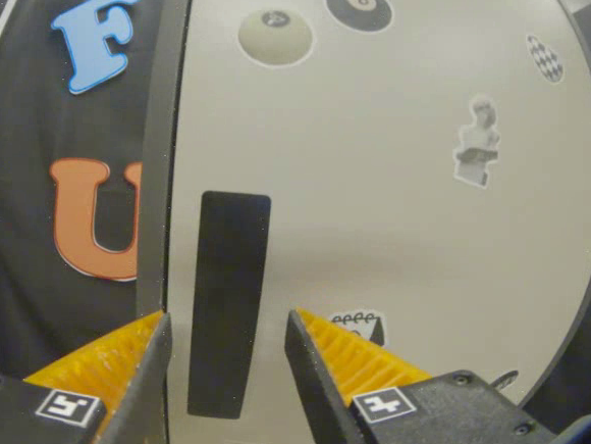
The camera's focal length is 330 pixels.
[request] Is it more than 27 cm from the camera to the shoe cabinet door near column 422, row 242? Format: JSON
[reply] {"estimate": false}
[request] Is it more than 40 cm from the camera to pixel column 368, row 244? Format: JSON
[reply] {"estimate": false}
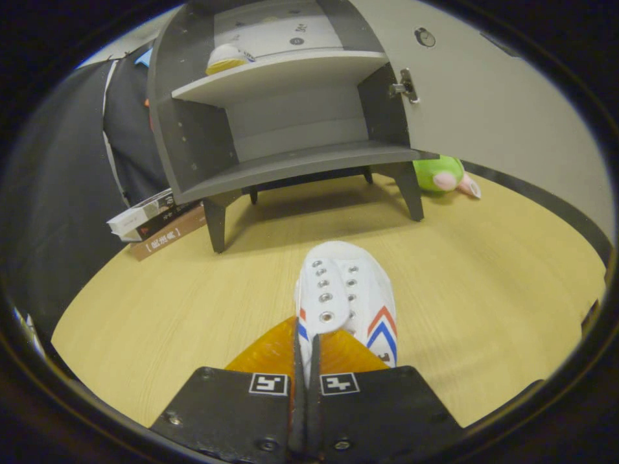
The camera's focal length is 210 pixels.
[request] Is it more than 22 cm from the camera to the open grey shoe cabinet near column 284, row 116? Format: JSON
[reply] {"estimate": true}
[request] Is it more than 27 cm from the camera to the green plush toy near column 441, row 174? Format: JSON
[reply] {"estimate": true}
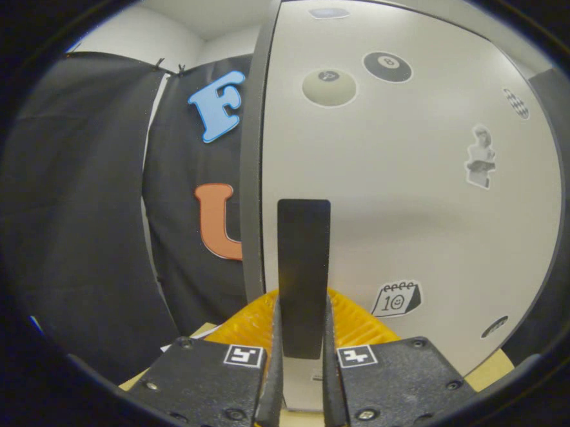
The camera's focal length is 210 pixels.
[request] Is it more than 6 cm from the camera to the dark upright handle near column 303, row 265? Format: JSON
[reply] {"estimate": true}
[request] Is it more than 6 cm from the camera to pixel column 364, row 132? Format: JSON
[reply] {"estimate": true}
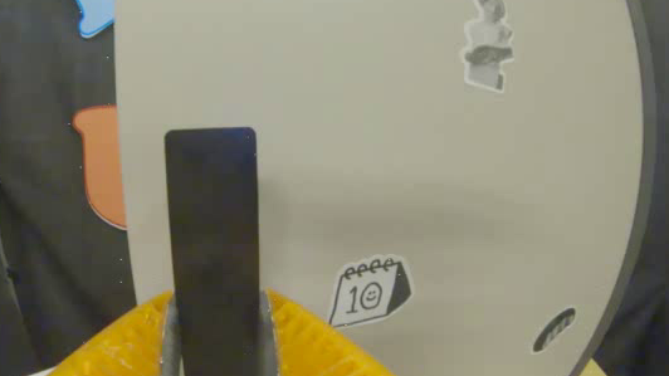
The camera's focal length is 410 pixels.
[request] Is it more than 100 cm from the camera to pixel column 74, row 228? Format: JSON
[reply] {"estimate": false}
[request] Is it more than 40 cm from the camera to pixel column 4, row 321? Format: JSON
[reply] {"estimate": true}
